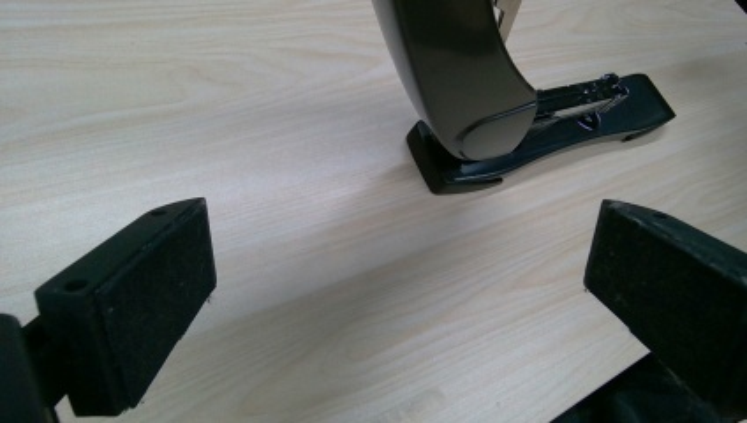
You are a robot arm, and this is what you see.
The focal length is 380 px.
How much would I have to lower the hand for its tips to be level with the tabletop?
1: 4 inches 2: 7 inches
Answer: 1
